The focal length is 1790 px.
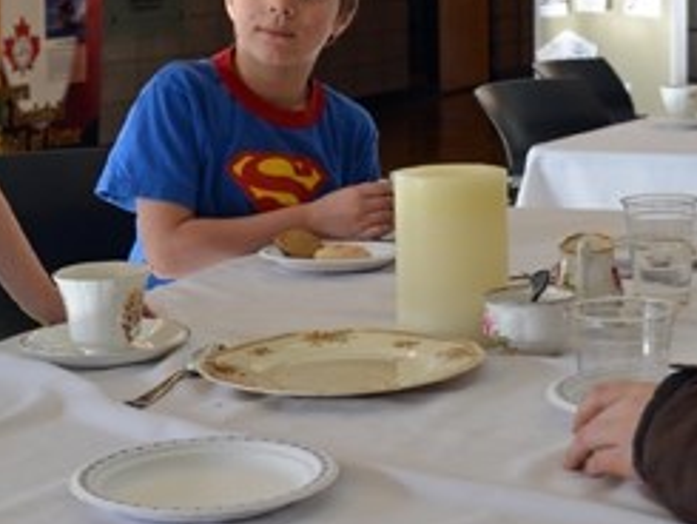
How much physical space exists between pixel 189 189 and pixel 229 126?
0.11 metres

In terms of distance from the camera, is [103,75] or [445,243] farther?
[103,75]

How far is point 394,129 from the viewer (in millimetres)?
10624

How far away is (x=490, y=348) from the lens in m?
1.52

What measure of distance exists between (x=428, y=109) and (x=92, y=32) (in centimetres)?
365

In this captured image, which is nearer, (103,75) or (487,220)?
(487,220)

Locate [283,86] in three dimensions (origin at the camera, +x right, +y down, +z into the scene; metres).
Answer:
(-0.09, -0.23, 2.40)

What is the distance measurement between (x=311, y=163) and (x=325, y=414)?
3.61 ft

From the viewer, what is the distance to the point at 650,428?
1.09 metres

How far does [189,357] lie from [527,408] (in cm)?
32

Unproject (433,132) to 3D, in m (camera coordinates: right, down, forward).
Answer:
(0.50, -0.75, 10.43)

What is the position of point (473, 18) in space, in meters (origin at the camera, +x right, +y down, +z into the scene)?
(0.96, -1.87, 13.70)

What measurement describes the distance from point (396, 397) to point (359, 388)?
0.10 ft

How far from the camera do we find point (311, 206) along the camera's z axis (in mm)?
2112

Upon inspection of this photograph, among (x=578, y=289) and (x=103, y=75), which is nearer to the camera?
(x=578, y=289)

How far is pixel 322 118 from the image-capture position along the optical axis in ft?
8.08

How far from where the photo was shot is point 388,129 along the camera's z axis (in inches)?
419

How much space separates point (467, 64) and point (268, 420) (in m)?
12.5

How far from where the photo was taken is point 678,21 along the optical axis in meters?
7.42

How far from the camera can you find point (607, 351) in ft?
4.34

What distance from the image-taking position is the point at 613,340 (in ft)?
4.31
